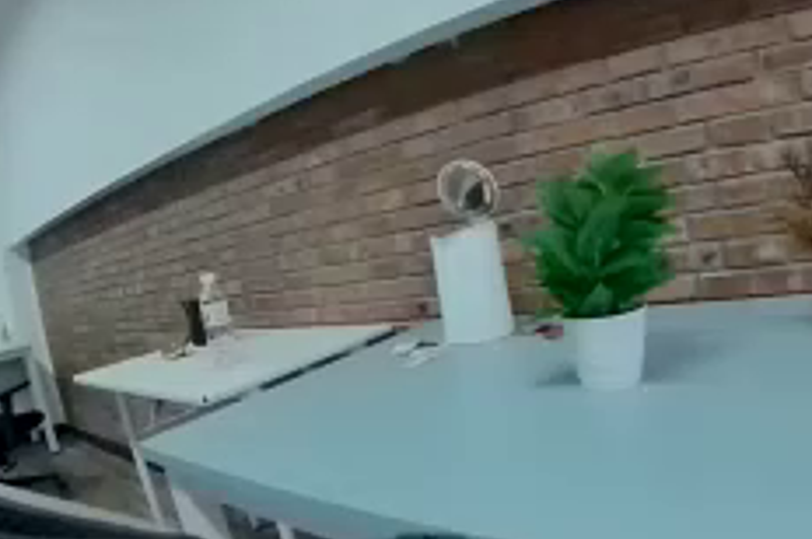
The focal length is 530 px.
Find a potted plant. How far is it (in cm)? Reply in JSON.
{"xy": [600, 253], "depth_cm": 56.7}
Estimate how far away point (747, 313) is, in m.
0.80
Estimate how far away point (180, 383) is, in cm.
107.8
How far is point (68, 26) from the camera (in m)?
1.99
